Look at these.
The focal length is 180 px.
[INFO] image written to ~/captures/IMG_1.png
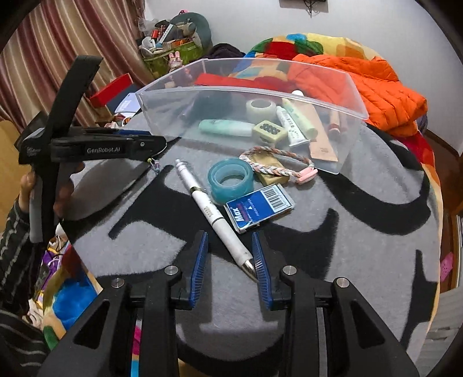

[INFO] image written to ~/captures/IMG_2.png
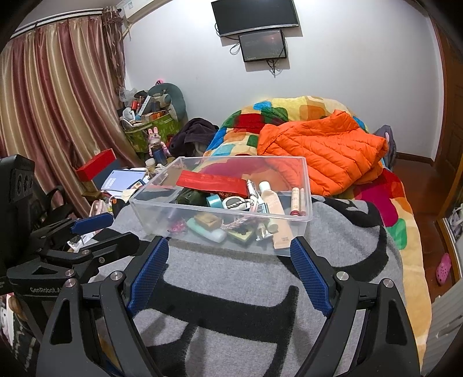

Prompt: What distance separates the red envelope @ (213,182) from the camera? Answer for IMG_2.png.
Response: Depth: 32.3 cm.

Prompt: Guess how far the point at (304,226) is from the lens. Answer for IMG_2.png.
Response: Around 17.9 cm.

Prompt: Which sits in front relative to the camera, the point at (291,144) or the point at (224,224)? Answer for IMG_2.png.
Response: The point at (224,224) is the nearer one.

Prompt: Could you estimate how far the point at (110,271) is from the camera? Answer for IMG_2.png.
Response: Close to 22.5 cm.

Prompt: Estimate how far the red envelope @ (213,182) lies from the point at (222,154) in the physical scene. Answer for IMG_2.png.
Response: Straight line: 44.3 cm.

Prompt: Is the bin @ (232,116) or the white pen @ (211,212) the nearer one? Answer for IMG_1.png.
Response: The white pen sits closer.

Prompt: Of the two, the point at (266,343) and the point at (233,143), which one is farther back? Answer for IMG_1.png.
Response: the point at (233,143)

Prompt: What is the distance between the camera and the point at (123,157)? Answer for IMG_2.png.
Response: Somewhere near 172.4 cm.

